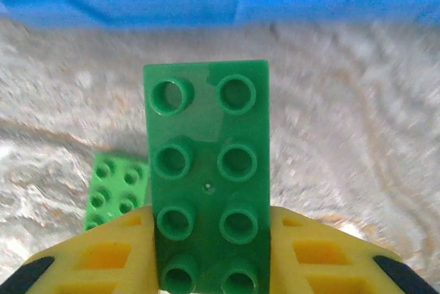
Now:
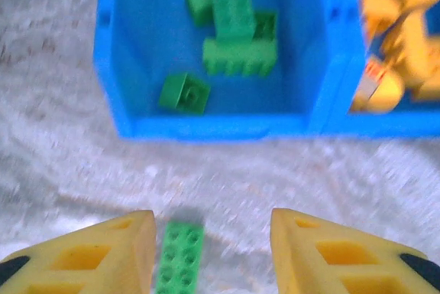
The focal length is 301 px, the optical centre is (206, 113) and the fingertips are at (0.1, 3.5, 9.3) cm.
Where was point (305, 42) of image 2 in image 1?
out of view
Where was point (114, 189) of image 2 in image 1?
[35, 105]
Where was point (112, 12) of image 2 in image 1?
out of view
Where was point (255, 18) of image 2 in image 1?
out of view
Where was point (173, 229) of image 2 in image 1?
[103, 162]
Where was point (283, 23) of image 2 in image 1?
out of view
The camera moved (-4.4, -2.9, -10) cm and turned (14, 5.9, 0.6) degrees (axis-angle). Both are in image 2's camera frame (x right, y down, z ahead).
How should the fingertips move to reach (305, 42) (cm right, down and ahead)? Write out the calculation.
Same point in image 1: out of view, so can't triangulate
Depth: about 22.7 cm
Right of the camera = (x - centre x) * depth / focal length = (305 - 206) * 22.7 / 301 = 7.5 cm
Down from the camera = (y - centre y) * depth / focal length = (42 - 113) * 22.7 / 301 = -5.4 cm
From the fingertips = (right, down, depth) - fingertips = (7.5, -5.4, 22.7) - (0.1, 3.5, 9.3) = (7.4, -8.9, 13.4) cm
Between the fingers? no
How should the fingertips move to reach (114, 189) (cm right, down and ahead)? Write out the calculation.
Same point in image 1: (35, 105)
Lens distortion: small
Without the rotation = (35, 105) rotated by (-14, -5.9, -0.6) degrees = (-14, 184)
Parallax in x = -14 - 114 = -128 px
Pixels from centre = -14 - 206 = -220 px
Depth = (focal length * move right - pixels from centre * move ahead) / parallax = (301 * (-4.4) - (-220) * (-10)) / (-128) = (-1324.4 - 2200) / (-128) = -3524.4 / (-128) = 27.5 cm
Right of the camera = (x - centre x) * depth / focal length = (114 - 206) * 27.5 / 301 = -8.4 cm
Down from the camera = (y - centre y) * depth / focal length = (189 - 113) * 27.5 / 301 = 6.9 cm
From the fingertips = (right, down, depth) - fingertips = (-8.4, 6.9, 27.5) - (0.1, 3.5, 9.3) = (-8.5, 3.4, 18.2) cm
Between the fingers? no
